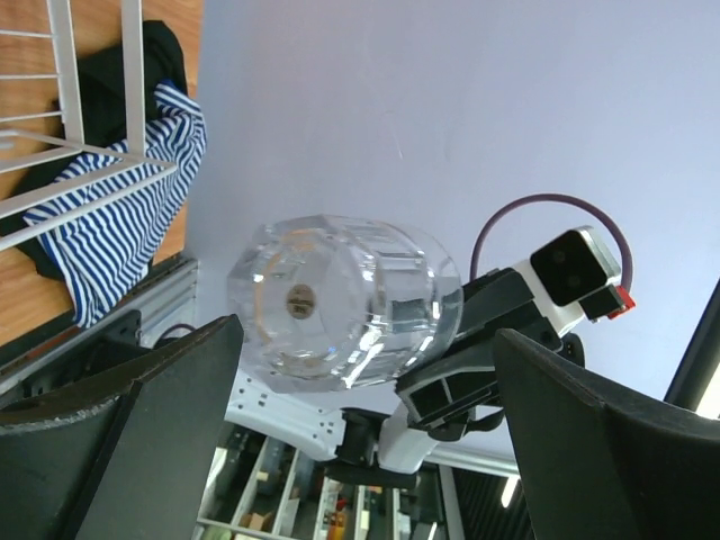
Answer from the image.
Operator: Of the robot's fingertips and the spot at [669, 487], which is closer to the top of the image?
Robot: the robot's fingertips
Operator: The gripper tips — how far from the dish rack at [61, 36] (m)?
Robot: 0.337
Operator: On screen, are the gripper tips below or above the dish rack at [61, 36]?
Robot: below
